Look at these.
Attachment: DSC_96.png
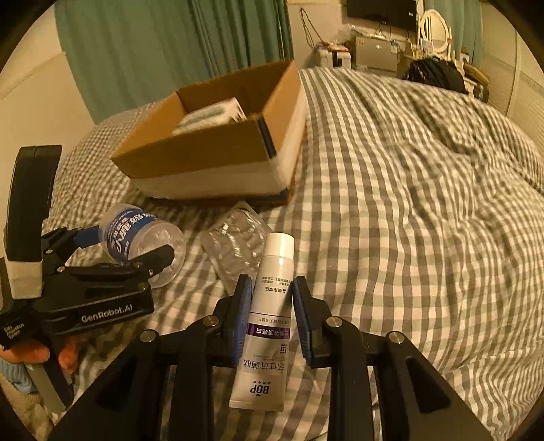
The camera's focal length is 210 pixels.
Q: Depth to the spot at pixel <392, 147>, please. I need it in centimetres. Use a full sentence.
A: The distance between the lens and the spot at pixel <392, 147> is 25.6 centimeters.
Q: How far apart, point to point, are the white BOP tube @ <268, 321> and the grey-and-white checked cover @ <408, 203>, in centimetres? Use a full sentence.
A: The estimated distance from the grey-and-white checked cover @ <408, 203> to the white BOP tube @ <268, 321> is 20.2 centimeters.
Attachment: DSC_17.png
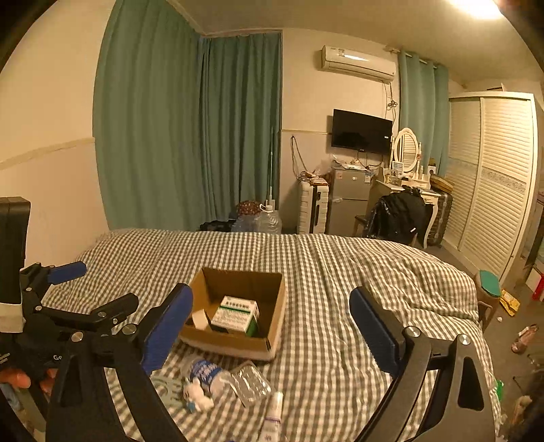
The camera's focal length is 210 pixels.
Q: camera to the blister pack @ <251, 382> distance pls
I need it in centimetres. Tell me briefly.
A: The depth of the blister pack @ <251, 382> is 33.5 centimeters.
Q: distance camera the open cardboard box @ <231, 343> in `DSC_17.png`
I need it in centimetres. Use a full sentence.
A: The open cardboard box @ <231, 343> in `DSC_17.png` is at a depth of 35.0 centimeters.
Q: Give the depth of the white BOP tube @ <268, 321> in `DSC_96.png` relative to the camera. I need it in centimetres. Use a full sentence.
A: The depth of the white BOP tube @ <268, 321> in `DSC_96.png` is 10.3 centimeters.
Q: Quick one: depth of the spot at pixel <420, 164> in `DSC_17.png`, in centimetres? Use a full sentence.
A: The spot at pixel <420, 164> in `DSC_17.png` is at a depth of 208.0 centimeters.
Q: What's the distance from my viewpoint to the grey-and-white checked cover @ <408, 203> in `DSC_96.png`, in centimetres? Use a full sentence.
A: Looking through the camera, the grey-and-white checked cover @ <408, 203> in `DSC_96.png` is about 20.3 centimeters away.
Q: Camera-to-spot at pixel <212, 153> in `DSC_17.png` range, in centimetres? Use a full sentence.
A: The camera is separated from the spot at pixel <212, 153> in `DSC_17.png` by 233.8 centimeters.
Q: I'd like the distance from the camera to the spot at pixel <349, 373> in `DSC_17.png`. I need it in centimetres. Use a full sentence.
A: The camera sees the spot at pixel <349, 373> in `DSC_17.png` at a depth of 33.4 centimeters.
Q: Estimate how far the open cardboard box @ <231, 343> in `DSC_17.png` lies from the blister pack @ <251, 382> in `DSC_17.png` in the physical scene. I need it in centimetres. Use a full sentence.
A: A string stretched from the blister pack @ <251, 382> in `DSC_17.png` to the open cardboard box @ <231, 343> in `DSC_17.png` would measure 9.9 centimeters.
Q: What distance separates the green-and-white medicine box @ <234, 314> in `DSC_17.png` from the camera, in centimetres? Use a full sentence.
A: The scene depth at the green-and-white medicine box @ <234, 314> in `DSC_17.png` is 40.1 centimeters.
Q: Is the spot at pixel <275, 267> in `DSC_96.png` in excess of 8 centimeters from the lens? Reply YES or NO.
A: YES
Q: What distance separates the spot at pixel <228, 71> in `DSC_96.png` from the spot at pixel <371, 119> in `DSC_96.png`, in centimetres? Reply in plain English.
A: Straight-line distance, the spot at pixel <228, 71> in `DSC_96.png` to the spot at pixel <371, 119> in `DSC_96.png`: 226.2 centimeters.
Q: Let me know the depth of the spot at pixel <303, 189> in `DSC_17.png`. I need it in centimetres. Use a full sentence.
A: The depth of the spot at pixel <303, 189> in `DSC_17.png` is 198.2 centimeters.
